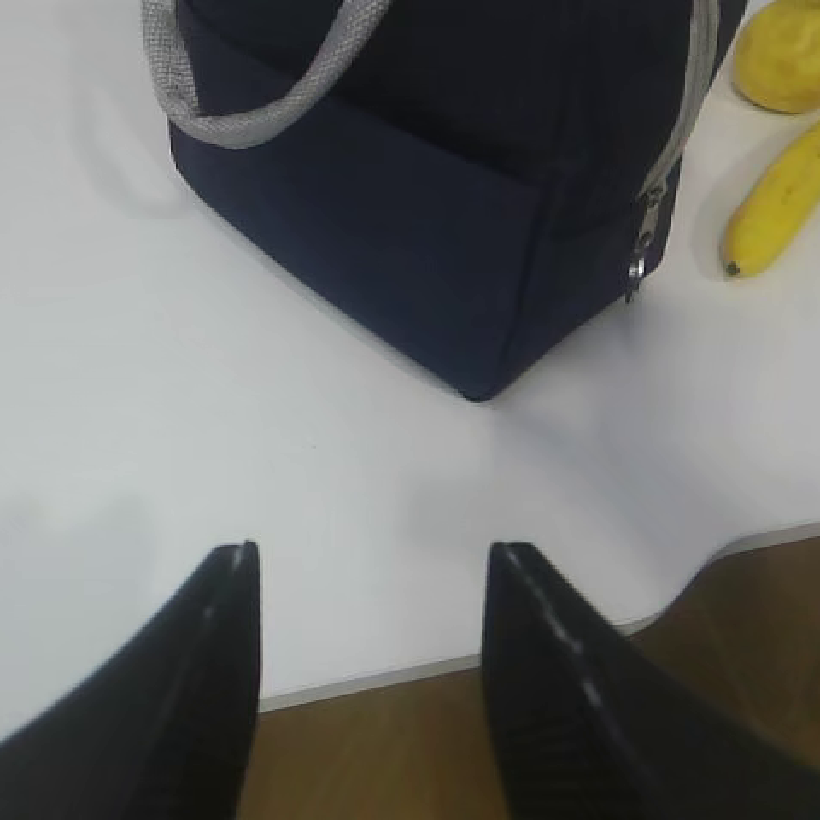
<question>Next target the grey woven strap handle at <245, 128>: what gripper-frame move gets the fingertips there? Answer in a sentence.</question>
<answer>The hand-frame displacement from the fingertips to the grey woven strap handle at <245, 128> is 46 mm to the left, 51 mm up and 230 mm forward.</answer>
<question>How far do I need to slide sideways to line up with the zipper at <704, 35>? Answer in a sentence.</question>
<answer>Taken left-right from the claw, the zipper at <704, 35> is located 117 mm to the right.</answer>
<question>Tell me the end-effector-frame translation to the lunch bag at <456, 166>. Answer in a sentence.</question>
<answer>Getting the fingertips onto the lunch bag at <456, 166> requires moving 32 mm to the right, 39 mm up and 216 mm forward.</answer>
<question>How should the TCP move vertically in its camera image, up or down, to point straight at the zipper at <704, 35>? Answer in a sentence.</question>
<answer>To aim directly at the zipper at <704, 35>, the end effector must shift, in its own camera frame, up.</answer>
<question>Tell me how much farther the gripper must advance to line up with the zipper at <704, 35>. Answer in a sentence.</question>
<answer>The approach depth from the fingertips to the zipper at <704, 35> is about 220 mm.</answer>
